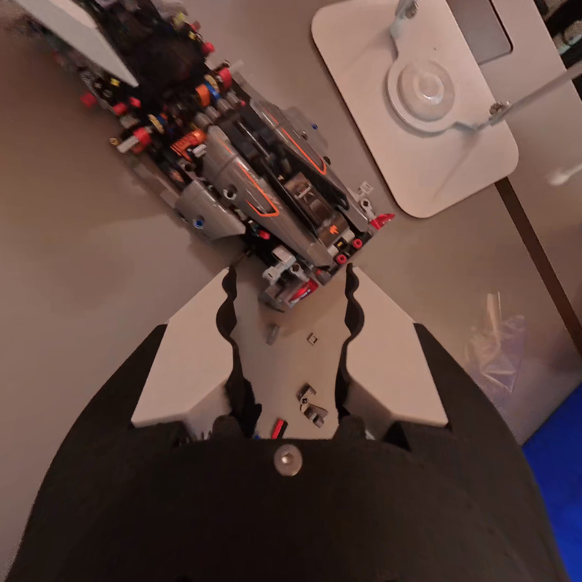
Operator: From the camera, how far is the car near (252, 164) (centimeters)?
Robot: About 14.8cm
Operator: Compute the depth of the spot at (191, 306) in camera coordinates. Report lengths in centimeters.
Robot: About 9.7cm
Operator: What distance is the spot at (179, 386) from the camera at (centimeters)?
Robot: About 6.8cm
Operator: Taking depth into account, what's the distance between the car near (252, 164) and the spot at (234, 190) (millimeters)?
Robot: About 19mm
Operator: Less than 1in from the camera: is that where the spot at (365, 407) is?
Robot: No
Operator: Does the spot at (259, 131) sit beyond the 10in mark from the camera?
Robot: No
